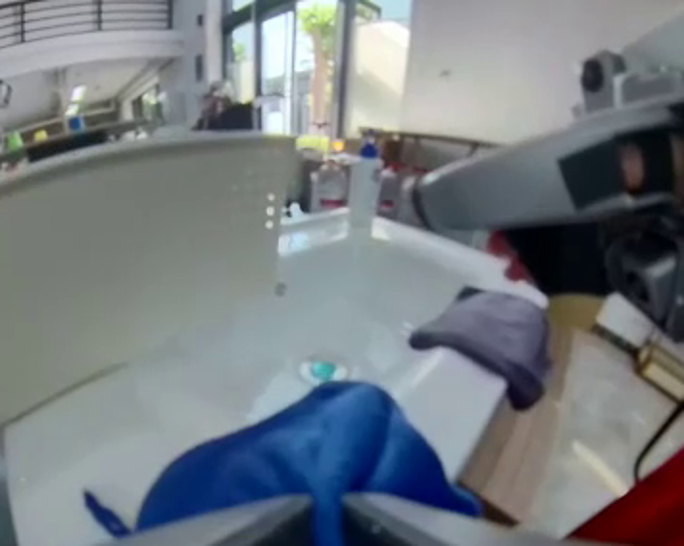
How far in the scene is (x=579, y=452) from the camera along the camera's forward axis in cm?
87.8

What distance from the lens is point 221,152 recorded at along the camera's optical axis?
0.181 meters

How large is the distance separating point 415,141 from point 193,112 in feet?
13.023

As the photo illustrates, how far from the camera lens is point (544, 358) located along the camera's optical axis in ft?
0.793

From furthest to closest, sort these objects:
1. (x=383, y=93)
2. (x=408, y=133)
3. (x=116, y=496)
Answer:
(x=383, y=93), (x=408, y=133), (x=116, y=496)

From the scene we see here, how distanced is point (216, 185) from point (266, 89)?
178.87 inches

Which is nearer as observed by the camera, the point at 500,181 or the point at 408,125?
the point at 500,181

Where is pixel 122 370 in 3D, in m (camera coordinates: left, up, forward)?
(0.167, -0.065, 0.176)

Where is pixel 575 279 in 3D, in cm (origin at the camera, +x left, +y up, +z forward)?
(-12.5, 0.3, 13.7)

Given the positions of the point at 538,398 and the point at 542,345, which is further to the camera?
the point at 542,345

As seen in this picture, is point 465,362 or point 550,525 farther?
point 550,525

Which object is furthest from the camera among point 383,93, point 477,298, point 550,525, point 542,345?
point 383,93

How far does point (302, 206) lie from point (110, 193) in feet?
8.378

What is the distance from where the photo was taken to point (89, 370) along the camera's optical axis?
0.154 meters

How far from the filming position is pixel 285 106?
12.410 feet

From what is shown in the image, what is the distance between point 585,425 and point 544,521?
0.585 meters

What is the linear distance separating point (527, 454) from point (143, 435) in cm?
125.1

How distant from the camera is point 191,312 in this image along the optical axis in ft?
0.697

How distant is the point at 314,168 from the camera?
7.915 feet

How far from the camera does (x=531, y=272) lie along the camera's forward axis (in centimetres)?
14.3

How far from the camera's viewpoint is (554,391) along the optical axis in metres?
1.173

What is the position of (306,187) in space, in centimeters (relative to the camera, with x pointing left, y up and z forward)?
(29.3, 73.5, 252.2)
